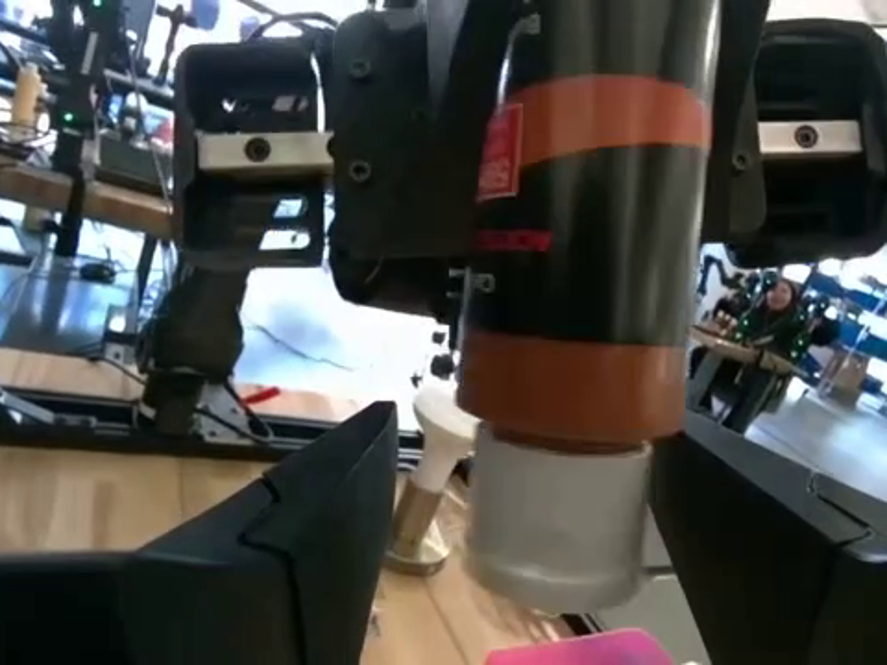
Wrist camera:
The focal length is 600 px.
Check the distance from my fingertips to the brown white-capped bottle. (in centimetres) Leave out the unit.
Answer: 4.3
